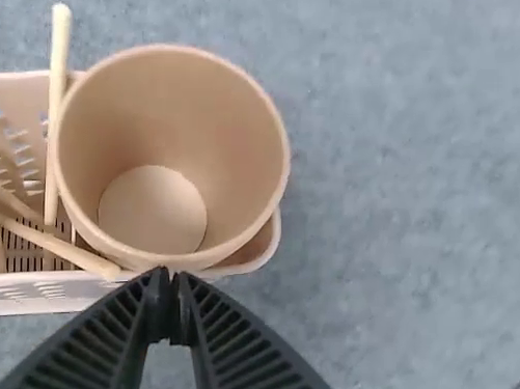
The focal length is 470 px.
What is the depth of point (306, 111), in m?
0.379
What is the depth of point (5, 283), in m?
0.166
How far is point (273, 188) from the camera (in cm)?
15.4
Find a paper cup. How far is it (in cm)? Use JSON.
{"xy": [171, 159], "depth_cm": 21.5}
